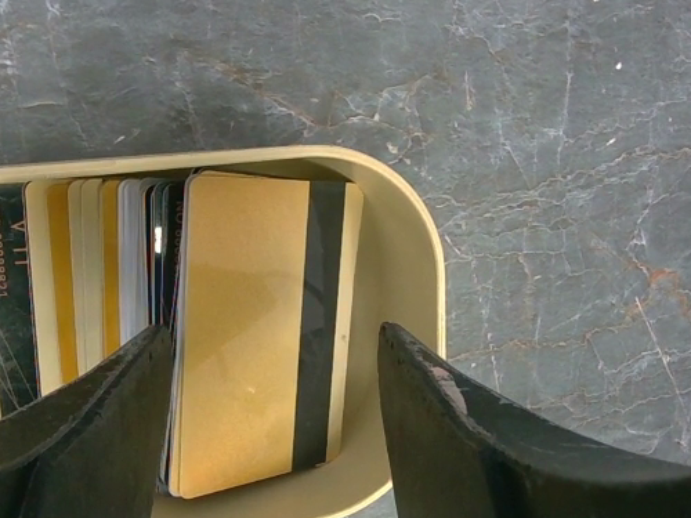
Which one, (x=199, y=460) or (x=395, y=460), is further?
(x=199, y=460)

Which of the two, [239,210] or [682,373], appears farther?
[682,373]

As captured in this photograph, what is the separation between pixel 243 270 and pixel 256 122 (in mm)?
51

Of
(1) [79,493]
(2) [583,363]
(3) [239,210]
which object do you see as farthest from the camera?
(2) [583,363]

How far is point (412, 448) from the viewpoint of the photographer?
0.112m

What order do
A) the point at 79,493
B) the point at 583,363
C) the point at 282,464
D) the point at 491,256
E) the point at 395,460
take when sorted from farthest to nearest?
the point at 583,363 > the point at 491,256 > the point at 282,464 > the point at 395,460 > the point at 79,493

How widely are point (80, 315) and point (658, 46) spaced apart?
22.6cm

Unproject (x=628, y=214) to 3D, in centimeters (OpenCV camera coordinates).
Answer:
(10.9, -1.7, 24.7)

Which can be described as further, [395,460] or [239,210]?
[239,210]

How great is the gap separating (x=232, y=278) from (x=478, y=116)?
109mm

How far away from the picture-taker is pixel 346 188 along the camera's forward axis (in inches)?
6.71

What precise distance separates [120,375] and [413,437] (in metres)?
0.055

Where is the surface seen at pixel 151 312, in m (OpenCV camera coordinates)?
(-0.050, 0.014, 0.149)

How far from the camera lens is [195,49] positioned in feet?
0.553

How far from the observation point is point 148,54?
164mm

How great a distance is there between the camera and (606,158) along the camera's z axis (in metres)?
0.237

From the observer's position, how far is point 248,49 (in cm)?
17.5

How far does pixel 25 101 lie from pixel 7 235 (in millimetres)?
37

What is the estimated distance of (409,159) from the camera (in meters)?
0.203

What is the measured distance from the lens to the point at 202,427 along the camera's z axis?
0.153m

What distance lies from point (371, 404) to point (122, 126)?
0.378 ft

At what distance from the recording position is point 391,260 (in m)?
0.176

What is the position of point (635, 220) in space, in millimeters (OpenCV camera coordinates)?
(113, -15, 249)
